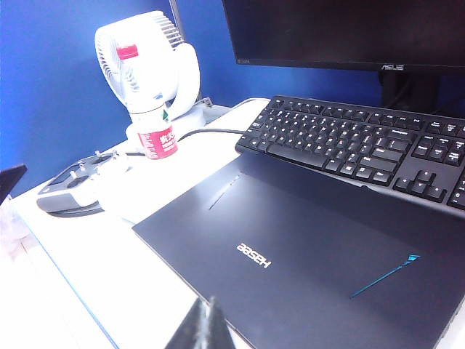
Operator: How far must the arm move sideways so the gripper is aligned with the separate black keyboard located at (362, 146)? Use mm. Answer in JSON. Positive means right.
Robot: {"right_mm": 187}
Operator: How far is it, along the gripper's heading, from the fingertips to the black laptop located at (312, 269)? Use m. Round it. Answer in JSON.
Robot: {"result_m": 0.18}
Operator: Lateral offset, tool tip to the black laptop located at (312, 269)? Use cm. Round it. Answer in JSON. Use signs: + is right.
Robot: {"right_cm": 8}
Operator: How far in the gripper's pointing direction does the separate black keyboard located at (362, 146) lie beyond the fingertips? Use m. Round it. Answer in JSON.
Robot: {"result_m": 0.38}
